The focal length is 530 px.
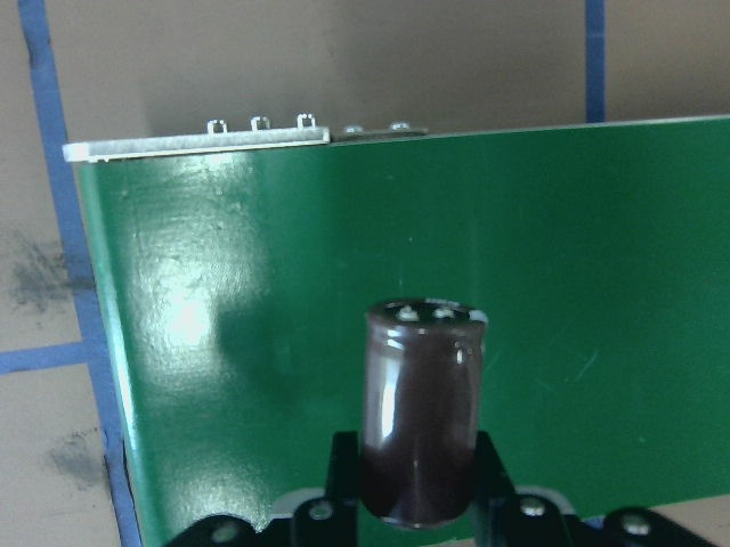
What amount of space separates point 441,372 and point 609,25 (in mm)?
207

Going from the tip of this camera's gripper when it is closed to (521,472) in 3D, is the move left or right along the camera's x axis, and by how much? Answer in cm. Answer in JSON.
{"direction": "right", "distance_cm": 4.5}

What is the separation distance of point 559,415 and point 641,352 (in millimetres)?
39

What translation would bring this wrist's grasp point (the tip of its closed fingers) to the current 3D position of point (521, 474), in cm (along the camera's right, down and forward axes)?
(4.5, 1.8, 3.8)

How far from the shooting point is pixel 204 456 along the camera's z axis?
0.181 metres

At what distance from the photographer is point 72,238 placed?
0.751ft

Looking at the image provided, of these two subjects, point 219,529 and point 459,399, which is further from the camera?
point 459,399

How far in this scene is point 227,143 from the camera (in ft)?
0.541

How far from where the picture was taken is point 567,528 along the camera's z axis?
108 mm

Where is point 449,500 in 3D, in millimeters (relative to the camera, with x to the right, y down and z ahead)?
(20, 57, 131)

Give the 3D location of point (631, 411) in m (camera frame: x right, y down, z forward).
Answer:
(0.100, 0.054, 0.202)

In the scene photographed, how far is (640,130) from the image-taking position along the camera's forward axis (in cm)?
18.3

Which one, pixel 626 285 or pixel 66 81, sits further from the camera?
pixel 66 81

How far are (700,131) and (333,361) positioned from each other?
15.3cm

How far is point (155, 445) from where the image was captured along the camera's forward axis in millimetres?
179

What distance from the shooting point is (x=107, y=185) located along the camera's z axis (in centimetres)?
16.3

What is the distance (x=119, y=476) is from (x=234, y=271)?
0.145 meters

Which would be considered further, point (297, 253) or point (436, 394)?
point (297, 253)

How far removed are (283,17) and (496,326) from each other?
15.7 cm

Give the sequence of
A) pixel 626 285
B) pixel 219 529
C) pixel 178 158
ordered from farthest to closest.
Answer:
pixel 626 285, pixel 178 158, pixel 219 529

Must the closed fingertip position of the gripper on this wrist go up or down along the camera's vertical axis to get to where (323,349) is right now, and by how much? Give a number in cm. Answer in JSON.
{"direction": "up", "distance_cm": 3.2}

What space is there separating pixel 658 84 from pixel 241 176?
209mm

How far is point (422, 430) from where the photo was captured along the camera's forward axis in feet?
0.416

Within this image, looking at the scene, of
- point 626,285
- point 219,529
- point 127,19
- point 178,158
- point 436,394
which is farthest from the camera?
point 127,19

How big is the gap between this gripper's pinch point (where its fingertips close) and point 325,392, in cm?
4.0

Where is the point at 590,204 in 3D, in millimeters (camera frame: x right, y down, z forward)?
(78, -24, 186)

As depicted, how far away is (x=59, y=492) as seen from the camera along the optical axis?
0.248 metres
